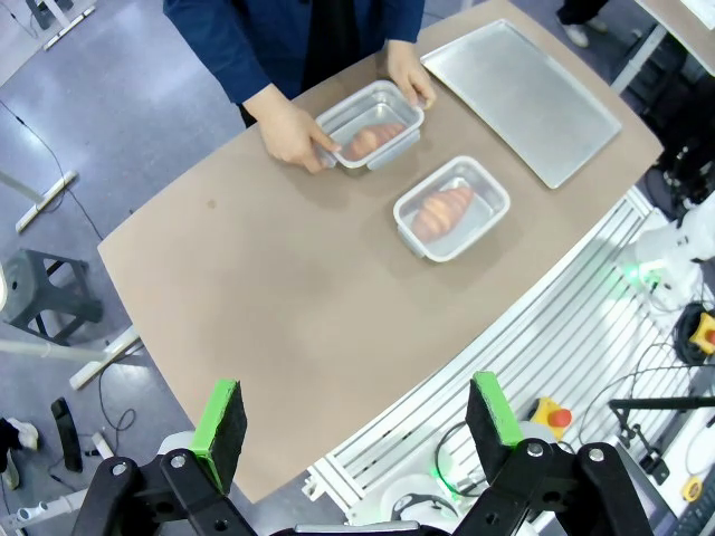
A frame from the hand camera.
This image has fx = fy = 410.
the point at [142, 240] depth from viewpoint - 73 cm.
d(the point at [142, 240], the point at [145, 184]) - 121 cm.
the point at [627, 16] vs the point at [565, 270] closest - The point at [565, 270].
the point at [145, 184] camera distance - 173 cm.
